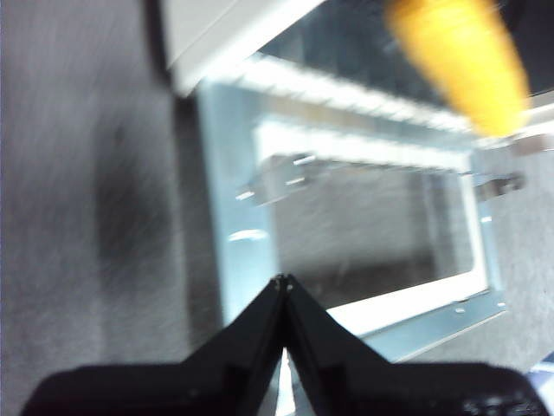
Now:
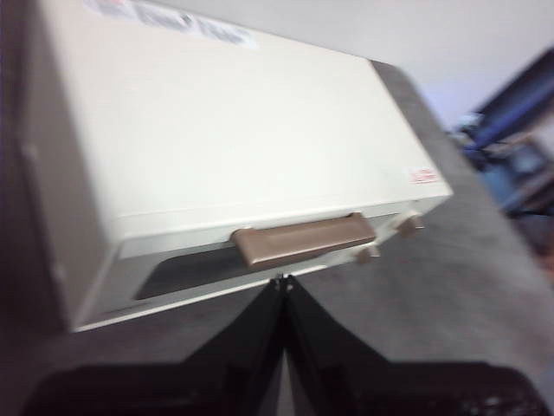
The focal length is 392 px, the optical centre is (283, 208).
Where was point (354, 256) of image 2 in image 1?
[520, 138]
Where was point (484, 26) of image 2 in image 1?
out of view
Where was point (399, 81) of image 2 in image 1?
out of view
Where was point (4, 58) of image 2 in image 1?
out of view
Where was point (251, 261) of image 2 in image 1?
out of view
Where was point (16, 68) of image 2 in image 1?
out of view
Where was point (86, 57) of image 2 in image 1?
out of view
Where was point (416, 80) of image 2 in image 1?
out of view
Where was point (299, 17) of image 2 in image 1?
out of view
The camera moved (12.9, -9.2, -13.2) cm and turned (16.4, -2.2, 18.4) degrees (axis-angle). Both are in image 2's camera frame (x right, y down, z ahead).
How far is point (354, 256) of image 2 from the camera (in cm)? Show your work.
In image 1: (520, 138)
Lens distortion: small
Without the rotation = (520, 138) rotated by (-16.4, 2.2, -18.4) degrees = (515, 176)
Shift in x = 515 − 354 = 161 px
Pixels from centre = 515 − 283 = 232 px
Depth = (focal length × move right − pixels from centre × move ahead) ÷ shift = (392 × 12.9 − 232 × (-13.2)) ÷ 161 = (5056.8 − (-3062.4)) ÷ 161 = 8119.2 ÷ 161 = 50.4 cm
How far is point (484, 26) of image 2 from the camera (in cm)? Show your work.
In image 1: out of view, so can't triangulate
Depth ≈ 110.0 cm
